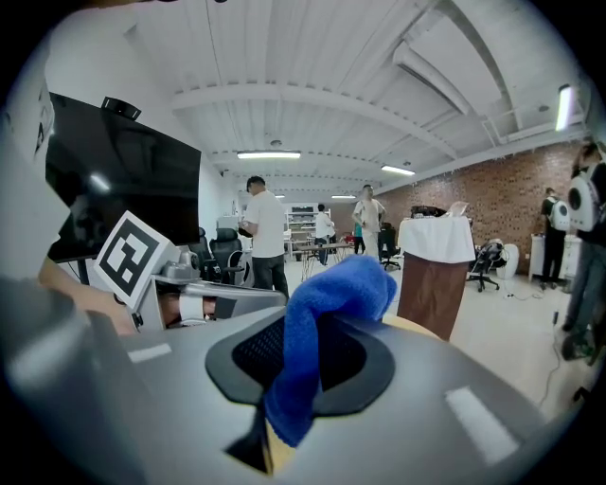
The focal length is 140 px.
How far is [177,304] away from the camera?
0.098 m

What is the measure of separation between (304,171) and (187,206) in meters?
4.020

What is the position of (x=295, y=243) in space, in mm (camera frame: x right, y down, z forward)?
(-297, 209, 5003)

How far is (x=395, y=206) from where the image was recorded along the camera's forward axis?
186.74 inches

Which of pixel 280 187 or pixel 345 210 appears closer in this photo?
pixel 280 187

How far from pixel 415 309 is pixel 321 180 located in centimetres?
485.7

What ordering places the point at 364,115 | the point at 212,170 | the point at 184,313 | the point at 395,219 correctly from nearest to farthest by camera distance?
1. the point at 184,313
2. the point at 364,115
3. the point at 212,170
4. the point at 395,219

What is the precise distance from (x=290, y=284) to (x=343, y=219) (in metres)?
3.646

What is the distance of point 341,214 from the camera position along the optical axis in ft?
17.866

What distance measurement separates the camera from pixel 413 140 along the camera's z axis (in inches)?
93.57

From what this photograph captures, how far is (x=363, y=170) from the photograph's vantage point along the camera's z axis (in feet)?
13.825

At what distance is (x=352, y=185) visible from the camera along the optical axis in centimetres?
519.6

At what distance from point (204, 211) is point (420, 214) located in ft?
11.245

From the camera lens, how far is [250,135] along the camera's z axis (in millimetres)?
2325

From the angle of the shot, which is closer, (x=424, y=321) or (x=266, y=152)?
(x=424, y=321)

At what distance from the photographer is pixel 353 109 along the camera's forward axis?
1.594m

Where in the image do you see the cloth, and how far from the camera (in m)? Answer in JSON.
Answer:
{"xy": [303, 332], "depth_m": 0.072}

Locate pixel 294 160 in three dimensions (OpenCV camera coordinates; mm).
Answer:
(-249, -2056, 3508)
